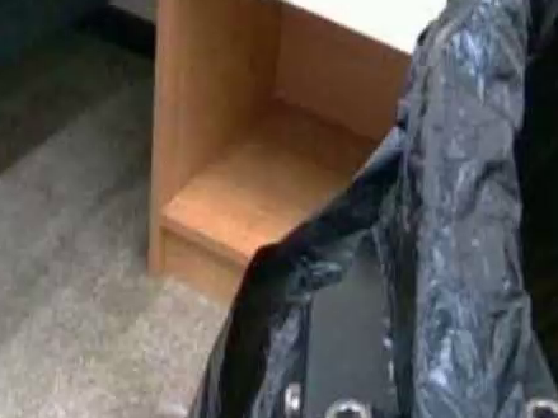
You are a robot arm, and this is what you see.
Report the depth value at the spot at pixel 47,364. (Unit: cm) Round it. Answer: roughly 62 cm
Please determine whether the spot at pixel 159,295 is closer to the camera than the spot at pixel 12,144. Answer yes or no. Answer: yes
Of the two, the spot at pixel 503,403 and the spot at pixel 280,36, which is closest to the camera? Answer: the spot at pixel 503,403
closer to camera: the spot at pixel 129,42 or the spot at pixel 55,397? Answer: the spot at pixel 55,397
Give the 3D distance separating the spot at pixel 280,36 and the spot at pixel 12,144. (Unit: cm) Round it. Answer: roughly 37 cm
